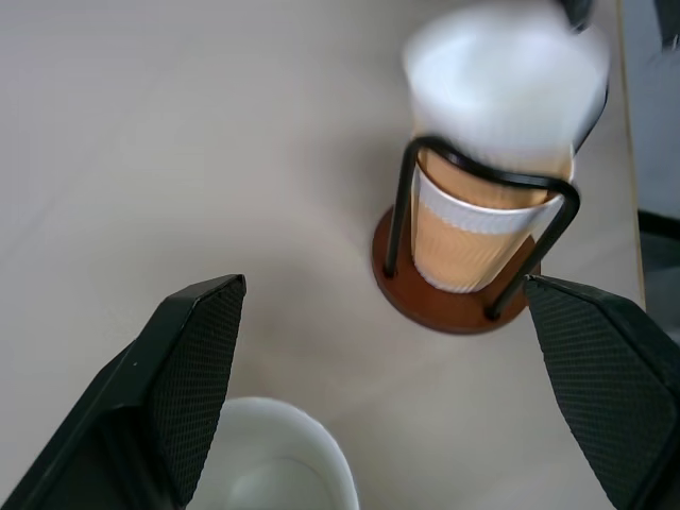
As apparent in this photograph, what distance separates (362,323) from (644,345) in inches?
7.72

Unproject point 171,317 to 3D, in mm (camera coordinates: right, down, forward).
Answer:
(-29, 11, 72)

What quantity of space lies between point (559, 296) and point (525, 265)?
0.121m

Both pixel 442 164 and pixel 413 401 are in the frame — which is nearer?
pixel 442 164

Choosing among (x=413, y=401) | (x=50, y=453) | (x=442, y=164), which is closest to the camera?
(x=50, y=453)

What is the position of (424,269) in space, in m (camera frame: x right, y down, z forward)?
(0.051, 0.008, 0.255)

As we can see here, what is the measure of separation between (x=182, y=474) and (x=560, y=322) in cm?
7.8

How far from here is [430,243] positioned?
8.96 inches

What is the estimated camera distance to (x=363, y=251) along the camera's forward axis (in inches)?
11.08

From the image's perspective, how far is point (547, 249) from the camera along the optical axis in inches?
7.14

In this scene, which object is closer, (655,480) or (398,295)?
(655,480)

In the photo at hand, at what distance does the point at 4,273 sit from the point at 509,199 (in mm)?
313

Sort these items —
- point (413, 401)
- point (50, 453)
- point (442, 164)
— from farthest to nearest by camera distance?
point (413, 401)
point (442, 164)
point (50, 453)

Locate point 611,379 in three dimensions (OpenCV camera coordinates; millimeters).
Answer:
(47, 21, 71)

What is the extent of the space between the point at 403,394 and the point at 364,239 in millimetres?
104

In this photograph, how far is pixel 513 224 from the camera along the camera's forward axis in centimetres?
18.5

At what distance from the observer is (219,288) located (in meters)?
0.089

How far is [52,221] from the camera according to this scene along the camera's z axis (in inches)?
11.67

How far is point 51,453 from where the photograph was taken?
5.5 centimetres

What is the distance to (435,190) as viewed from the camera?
0.189m

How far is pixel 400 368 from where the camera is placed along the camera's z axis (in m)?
0.243

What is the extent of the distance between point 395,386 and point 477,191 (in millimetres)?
122
